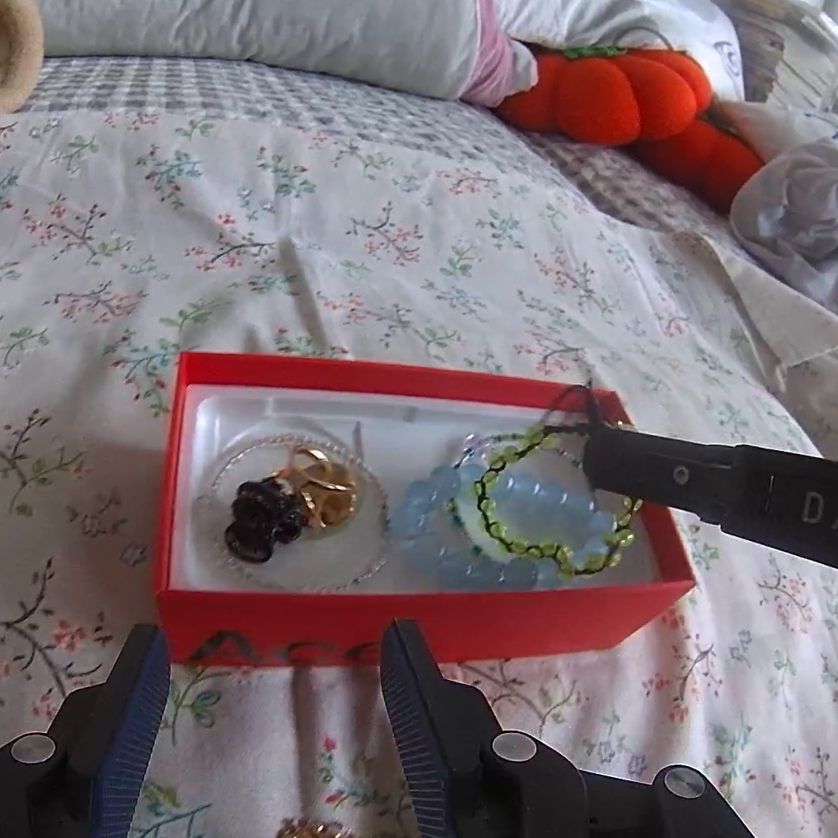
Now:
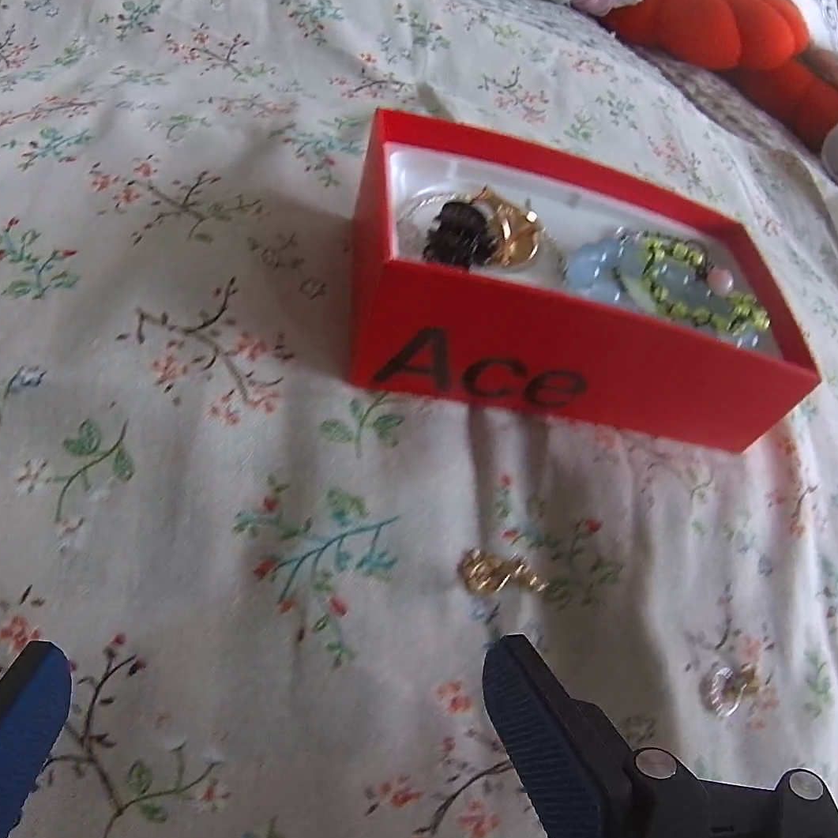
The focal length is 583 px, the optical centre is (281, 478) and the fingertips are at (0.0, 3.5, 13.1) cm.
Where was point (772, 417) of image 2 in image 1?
[642, 619]
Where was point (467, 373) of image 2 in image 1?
[280, 650]
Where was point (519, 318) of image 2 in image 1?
[314, 617]
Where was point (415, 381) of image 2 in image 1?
[229, 660]
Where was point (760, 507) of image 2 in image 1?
[635, 700]
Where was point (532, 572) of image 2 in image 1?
[355, 833]
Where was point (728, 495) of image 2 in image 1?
[593, 702]
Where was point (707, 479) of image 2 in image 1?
[566, 693]
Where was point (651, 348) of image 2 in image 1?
[480, 609]
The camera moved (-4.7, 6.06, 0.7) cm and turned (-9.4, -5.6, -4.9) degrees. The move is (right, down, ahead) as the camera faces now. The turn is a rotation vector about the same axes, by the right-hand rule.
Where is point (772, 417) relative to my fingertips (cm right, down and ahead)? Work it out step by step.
Match in image 1: (642, 619)
Lens distortion: too large to triangulate
Depth by eye ≈ 17.1 cm
Right of the camera ≈ 19.8 cm
Down from the camera ≈ -2.5 cm
From the fingertips = (right, down, depth) - fingertips = (19.8, -2.5, 17.1) - (0.0, 3.5, 13.1) = (19.8, -6.0, 4.0) cm
Between the fingers? no
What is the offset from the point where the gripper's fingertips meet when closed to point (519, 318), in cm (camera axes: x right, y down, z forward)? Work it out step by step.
Match in image 1: (314, 617)
Lens distortion: too large to triangulate
Depth by eye ≈ 15.5 cm
Right of the camera ≈ 6.9 cm
Down from the camera ≈ -4.7 cm
From the fingertips = (right, down, depth) - fingertips = (6.9, -4.7, 15.5) - (0.0, 3.5, 13.1) = (6.9, -8.2, 2.4) cm
Between the fingers? no
